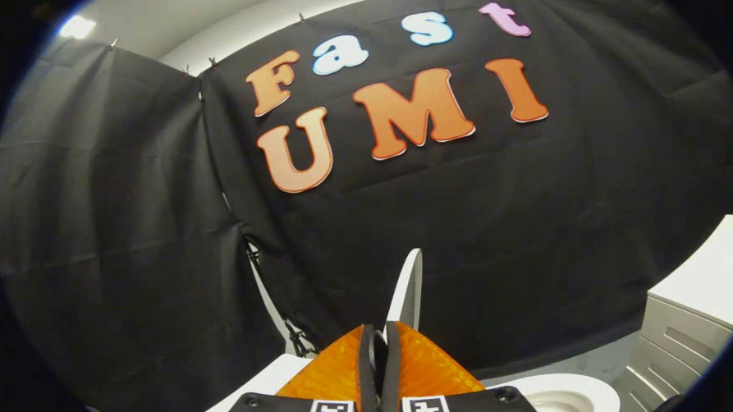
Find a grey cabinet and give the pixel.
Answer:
(675, 359)

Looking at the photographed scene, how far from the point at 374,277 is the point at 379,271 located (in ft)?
0.141

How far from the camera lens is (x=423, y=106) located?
35.10 inches

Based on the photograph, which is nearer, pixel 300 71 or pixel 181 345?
pixel 181 345

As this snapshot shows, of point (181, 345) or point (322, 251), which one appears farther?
point (322, 251)

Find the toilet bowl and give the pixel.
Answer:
[569, 405]

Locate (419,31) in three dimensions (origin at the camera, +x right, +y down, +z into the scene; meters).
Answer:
(0.208, -0.841, 0.882)

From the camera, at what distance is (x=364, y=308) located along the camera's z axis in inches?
42.46

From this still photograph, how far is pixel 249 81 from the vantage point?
1082 mm

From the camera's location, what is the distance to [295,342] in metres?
1.175

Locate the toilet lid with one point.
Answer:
(409, 286)

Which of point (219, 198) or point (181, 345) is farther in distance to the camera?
point (219, 198)

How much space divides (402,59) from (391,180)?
22.15 inches

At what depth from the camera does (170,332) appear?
59.6 cm

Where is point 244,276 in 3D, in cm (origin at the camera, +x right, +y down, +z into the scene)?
(-55.2, 35.2, 108.0)

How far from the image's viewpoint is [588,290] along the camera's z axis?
767 millimetres

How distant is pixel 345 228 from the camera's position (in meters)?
1.034

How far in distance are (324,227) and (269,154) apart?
432mm

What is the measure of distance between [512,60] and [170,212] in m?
1.469

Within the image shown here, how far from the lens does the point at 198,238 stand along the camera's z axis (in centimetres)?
91.3
